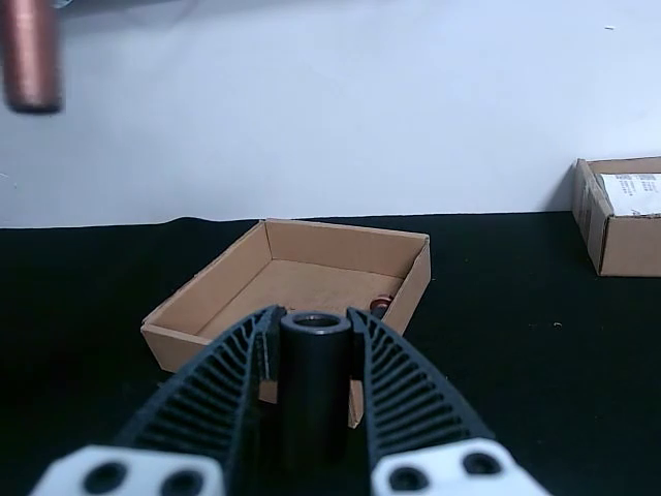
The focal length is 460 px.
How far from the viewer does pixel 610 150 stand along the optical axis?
1.365 ft

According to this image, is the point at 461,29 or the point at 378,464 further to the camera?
the point at 461,29

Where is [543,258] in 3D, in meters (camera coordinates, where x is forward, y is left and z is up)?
(0.389, -0.168, -0.009)

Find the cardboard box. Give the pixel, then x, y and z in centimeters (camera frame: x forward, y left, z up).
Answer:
[232,280], at (39.6, 9.3, -2.8)

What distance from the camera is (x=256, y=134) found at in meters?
0.485

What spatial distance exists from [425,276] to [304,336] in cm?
26.1

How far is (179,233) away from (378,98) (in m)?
0.275

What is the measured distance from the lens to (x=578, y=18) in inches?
14.62

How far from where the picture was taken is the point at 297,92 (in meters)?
0.452

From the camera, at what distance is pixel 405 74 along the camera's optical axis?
1.384 ft

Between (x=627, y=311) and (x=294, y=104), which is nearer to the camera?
(x=627, y=311)

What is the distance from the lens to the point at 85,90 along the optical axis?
0.502 metres

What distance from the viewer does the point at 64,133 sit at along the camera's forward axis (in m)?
0.535

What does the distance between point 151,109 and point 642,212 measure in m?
0.469

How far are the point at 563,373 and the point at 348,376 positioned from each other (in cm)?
20.7

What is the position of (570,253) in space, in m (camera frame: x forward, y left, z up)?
(0.389, -0.190, -0.005)

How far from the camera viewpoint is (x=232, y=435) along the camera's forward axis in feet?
0.286

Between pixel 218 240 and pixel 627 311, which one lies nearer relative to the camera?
pixel 627 311
